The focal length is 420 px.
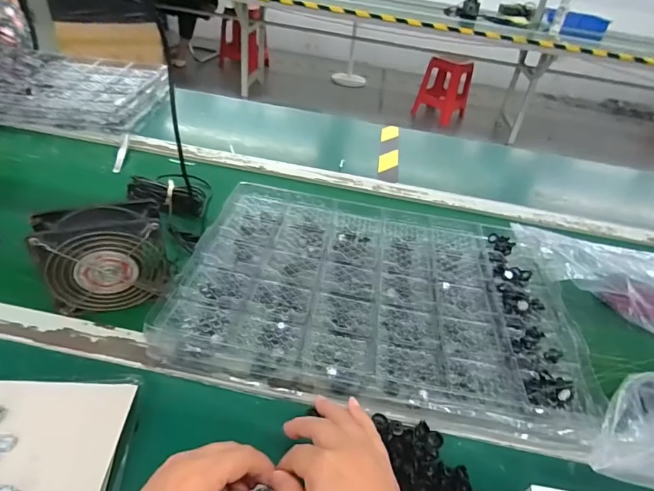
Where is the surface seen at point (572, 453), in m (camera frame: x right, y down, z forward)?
(0.226, 0.191, 0.380)

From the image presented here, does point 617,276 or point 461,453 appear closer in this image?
point 461,453

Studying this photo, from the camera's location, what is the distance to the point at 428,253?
0.578 meters

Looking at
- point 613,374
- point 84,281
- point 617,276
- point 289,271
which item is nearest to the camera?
point 613,374

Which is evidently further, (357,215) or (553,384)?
(357,215)

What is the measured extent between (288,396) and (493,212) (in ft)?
1.708

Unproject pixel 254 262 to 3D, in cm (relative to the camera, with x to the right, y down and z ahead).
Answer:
(-9.0, 2.2, 51.4)

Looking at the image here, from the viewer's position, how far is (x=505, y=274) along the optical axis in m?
0.538

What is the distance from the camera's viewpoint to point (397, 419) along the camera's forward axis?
1.297 feet

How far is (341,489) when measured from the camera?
0.251 meters

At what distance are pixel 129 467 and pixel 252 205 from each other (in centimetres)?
36.5

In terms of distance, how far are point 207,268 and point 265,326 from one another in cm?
11.2

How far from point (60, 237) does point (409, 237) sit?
42.3cm

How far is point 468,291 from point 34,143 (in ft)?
2.895

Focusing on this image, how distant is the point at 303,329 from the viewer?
43.1cm

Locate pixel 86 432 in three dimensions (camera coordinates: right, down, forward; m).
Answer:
(-0.196, 0.153, 0.337)

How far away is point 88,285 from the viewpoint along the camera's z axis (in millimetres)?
444

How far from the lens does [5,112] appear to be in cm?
80.5

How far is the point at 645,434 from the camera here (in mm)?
354

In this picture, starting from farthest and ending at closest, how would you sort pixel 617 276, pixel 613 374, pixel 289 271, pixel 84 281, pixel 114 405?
pixel 617 276 > pixel 289 271 > pixel 84 281 > pixel 613 374 > pixel 114 405

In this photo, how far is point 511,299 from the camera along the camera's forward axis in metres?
0.499

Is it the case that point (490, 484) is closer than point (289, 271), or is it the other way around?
point (490, 484)

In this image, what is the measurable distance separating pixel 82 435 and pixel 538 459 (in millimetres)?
407
